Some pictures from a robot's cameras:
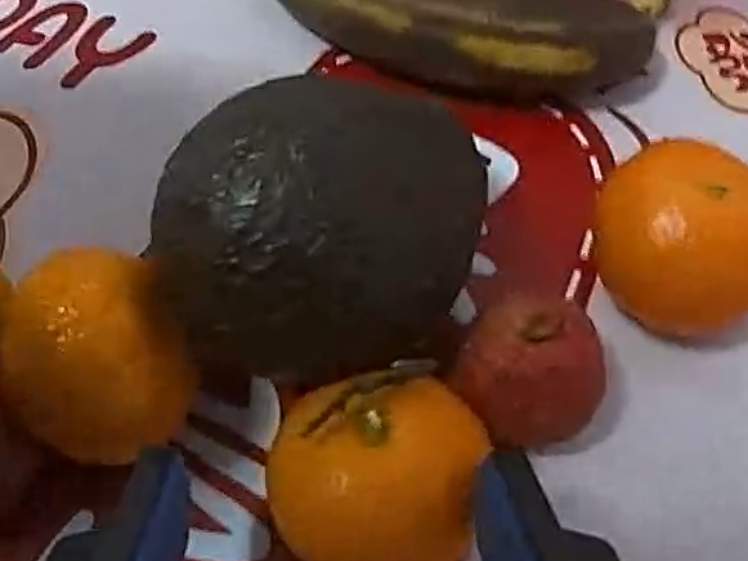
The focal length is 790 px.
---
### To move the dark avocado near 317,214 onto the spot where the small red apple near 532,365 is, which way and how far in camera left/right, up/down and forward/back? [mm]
right by 39 / down by 26 / forward by 18

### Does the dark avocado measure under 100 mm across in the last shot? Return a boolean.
True

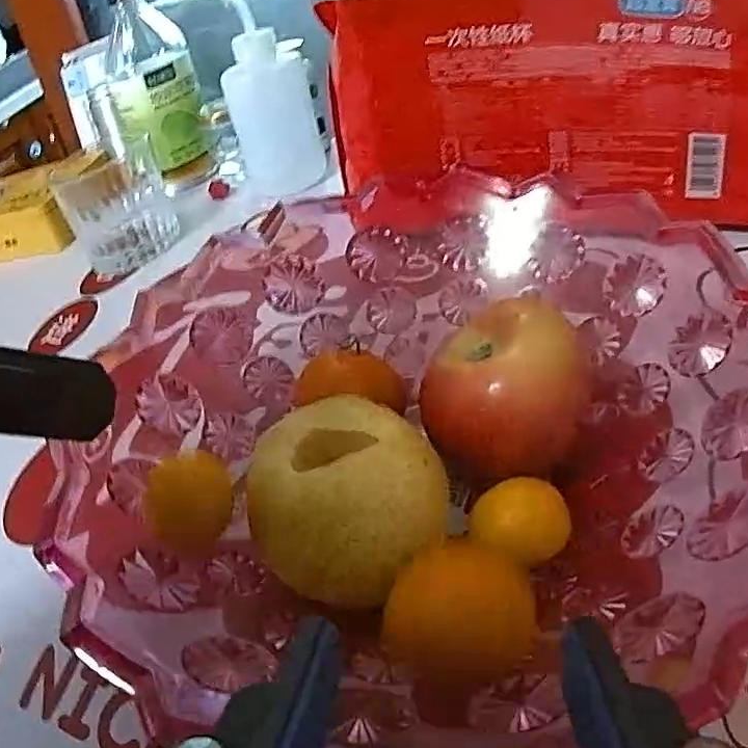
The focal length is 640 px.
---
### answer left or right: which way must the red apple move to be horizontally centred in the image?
left

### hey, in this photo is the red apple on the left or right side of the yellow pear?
right

